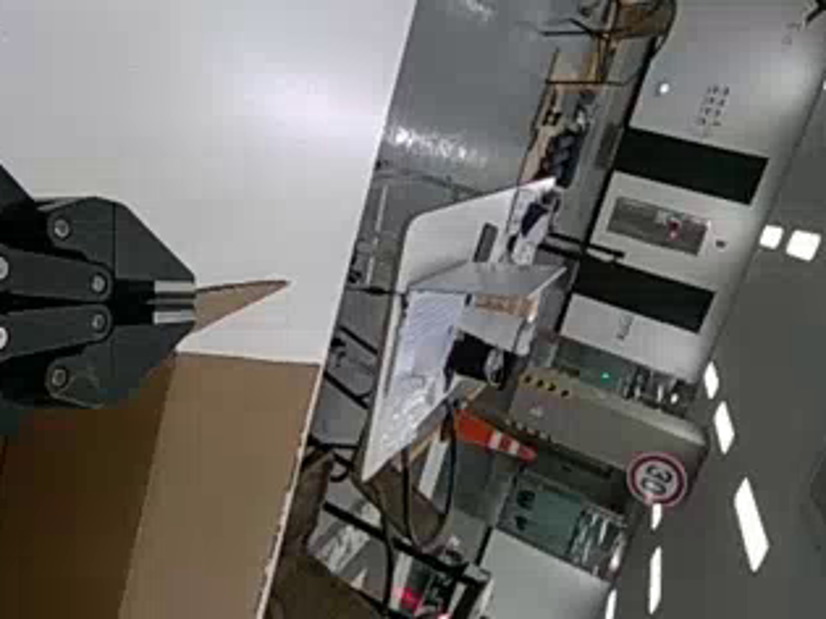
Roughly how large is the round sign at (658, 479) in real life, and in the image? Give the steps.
Real size ≈ 44.4 cm
Edges: (628, 479), (685, 479)
Size in the image = 685 - 628 = 57 px
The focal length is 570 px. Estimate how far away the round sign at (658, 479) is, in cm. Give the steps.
Distance = focal length × real size / size in the image = 570 × 44.4 / 57 = 444.0 cm
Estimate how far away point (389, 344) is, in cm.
110.2
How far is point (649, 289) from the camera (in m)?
9.846
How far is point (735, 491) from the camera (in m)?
5.616
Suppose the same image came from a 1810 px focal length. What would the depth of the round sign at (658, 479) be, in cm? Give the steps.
Distance = focal length × real size / size in the image = 1810 × 44.4 / 57 = 1409.9 cm
